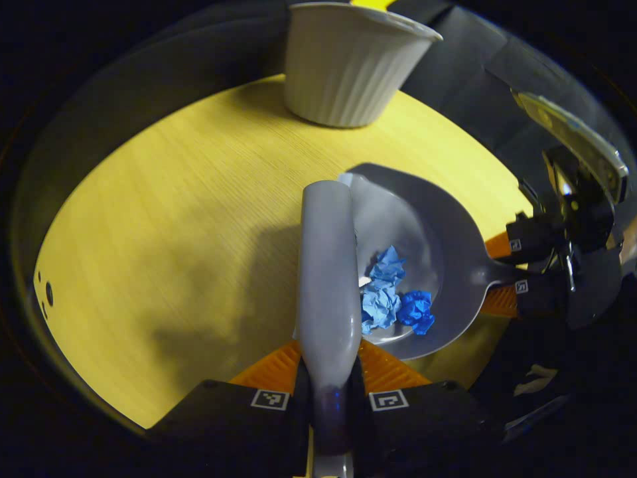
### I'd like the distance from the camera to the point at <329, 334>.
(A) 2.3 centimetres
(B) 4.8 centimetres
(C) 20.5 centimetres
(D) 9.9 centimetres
(D) 9.9 centimetres

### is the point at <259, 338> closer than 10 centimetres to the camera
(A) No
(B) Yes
(A) No

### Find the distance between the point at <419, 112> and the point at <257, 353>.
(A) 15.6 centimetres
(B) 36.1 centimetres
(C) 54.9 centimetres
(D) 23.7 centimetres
(C) 54.9 centimetres

